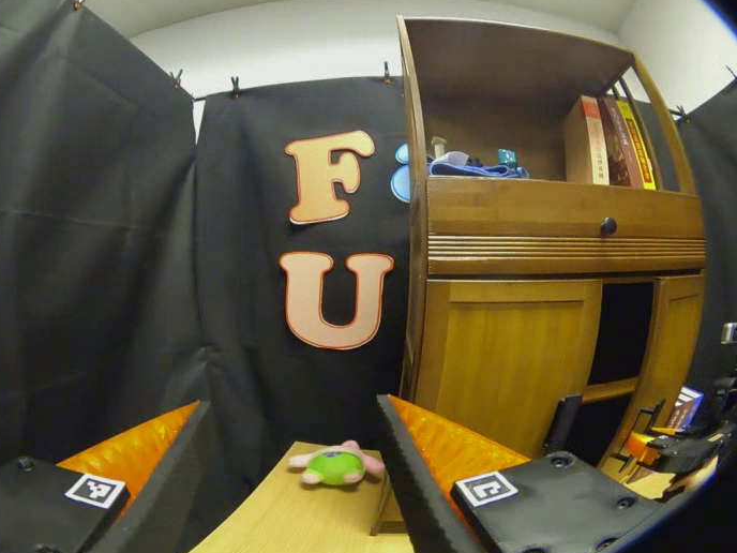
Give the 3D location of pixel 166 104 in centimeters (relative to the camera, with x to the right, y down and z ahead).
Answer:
(-63.5, -64.0, 84.1)

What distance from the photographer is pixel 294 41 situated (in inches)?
50.62

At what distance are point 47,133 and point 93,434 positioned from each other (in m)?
0.782

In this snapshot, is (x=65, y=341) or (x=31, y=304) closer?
(x=31, y=304)

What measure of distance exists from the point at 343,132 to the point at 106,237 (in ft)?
2.663

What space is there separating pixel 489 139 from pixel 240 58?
1326mm

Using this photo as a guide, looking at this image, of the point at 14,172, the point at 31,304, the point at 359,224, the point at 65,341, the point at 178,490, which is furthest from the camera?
the point at 359,224

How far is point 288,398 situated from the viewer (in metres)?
1.078

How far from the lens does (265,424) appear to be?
42.90 inches

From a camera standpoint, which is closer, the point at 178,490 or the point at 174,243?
the point at 178,490

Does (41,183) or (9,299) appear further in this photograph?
(41,183)

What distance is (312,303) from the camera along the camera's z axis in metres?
1.030

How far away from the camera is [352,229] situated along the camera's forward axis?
3.332 feet

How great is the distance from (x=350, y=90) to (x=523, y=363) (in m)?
1.104

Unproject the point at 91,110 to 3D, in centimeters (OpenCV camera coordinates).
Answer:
(-62.2, -43.4, 50.8)

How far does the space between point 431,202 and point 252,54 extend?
1.519 m

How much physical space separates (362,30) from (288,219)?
3.990 feet

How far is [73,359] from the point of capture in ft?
1.654

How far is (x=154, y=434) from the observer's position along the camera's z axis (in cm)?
10.4

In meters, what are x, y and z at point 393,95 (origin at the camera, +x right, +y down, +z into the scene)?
(0.119, -0.700, 1.041)

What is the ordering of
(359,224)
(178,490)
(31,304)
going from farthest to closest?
(359,224) > (31,304) > (178,490)

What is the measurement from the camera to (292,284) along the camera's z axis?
3.394 ft

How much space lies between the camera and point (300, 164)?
104.1cm
